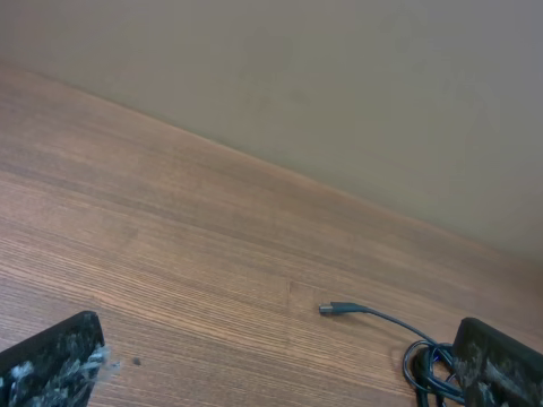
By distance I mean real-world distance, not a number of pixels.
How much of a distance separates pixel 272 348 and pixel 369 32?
1.497 feet

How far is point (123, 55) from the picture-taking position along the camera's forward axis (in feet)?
1.86

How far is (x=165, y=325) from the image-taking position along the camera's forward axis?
0.943 ft

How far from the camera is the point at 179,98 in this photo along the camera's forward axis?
59.3 cm

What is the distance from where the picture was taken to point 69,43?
0.56m

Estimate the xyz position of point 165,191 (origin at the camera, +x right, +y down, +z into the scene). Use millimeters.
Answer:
(-124, -14, 436)

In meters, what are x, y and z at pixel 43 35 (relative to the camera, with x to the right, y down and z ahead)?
(-0.340, -0.251, 0.555)

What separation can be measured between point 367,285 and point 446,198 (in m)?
0.32

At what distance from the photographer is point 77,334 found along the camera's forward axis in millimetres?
85

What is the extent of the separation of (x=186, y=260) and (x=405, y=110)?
0.43 meters

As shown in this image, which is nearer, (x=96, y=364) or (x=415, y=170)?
(x=96, y=364)

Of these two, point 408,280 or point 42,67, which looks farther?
point 42,67

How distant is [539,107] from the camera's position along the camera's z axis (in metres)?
0.56

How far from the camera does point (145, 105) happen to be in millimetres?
602

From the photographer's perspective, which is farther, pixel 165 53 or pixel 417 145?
pixel 417 145

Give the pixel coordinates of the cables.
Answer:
(425, 361)

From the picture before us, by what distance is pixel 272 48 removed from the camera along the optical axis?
54.8 centimetres

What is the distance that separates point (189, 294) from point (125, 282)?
0.05m
